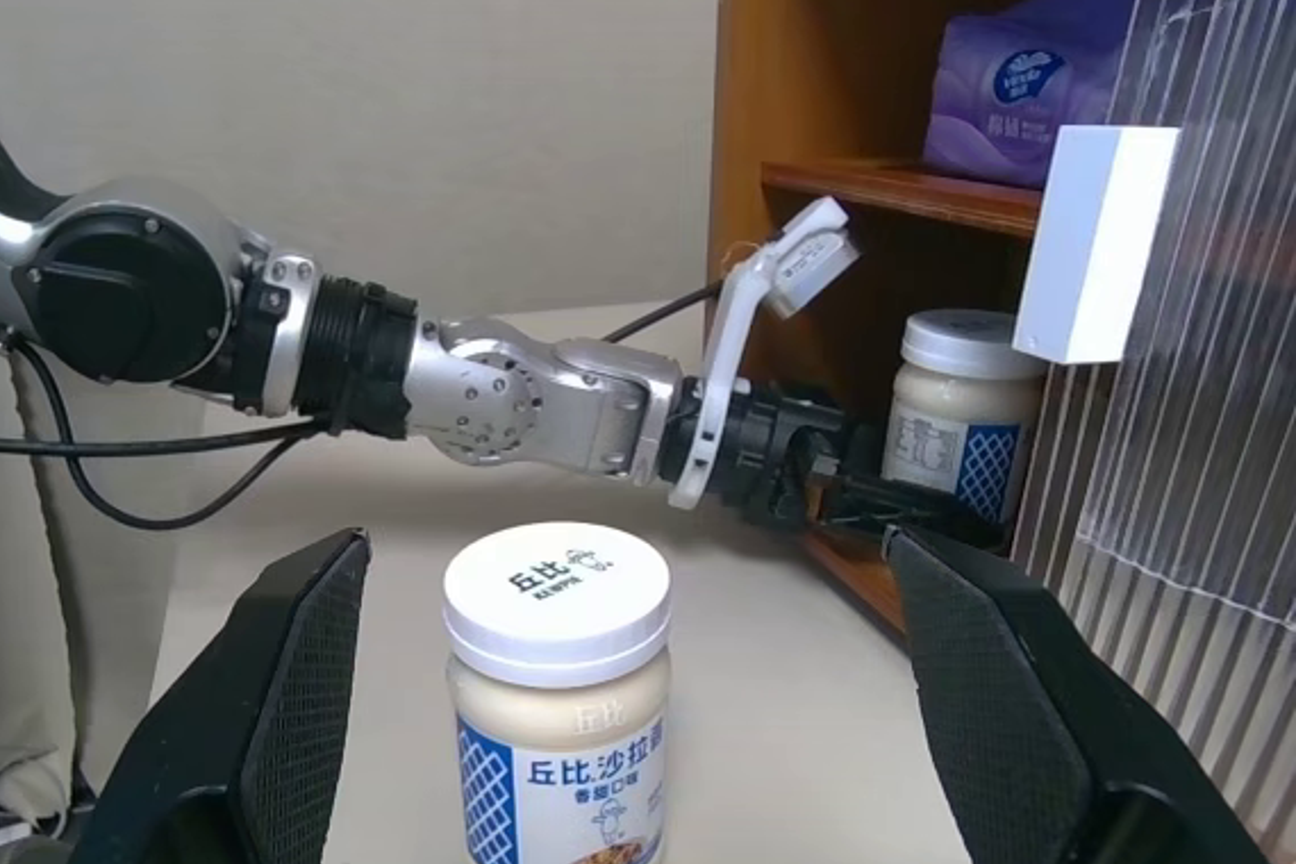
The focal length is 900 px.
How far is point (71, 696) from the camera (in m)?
1.053
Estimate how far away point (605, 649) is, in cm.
19.6
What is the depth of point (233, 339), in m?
0.310
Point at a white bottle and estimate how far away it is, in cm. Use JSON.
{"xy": [555, 603], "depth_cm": 20.4}
